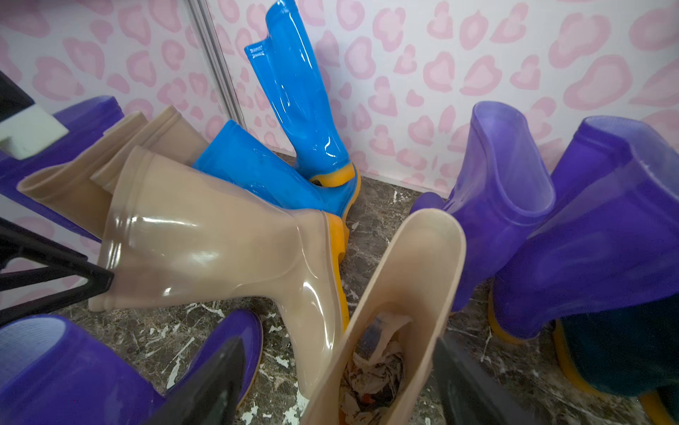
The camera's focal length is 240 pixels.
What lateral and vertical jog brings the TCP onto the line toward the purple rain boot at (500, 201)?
Move 5.0 inches right and 0.5 inches up to align with the purple rain boot at (500, 201).
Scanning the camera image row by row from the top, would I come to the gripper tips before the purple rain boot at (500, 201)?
No.
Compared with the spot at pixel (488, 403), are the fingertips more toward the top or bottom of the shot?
The fingertips are closer to the top edge than the spot at pixel (488, 403).
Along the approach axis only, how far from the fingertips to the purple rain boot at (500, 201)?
About 4.3 inches, forward only.
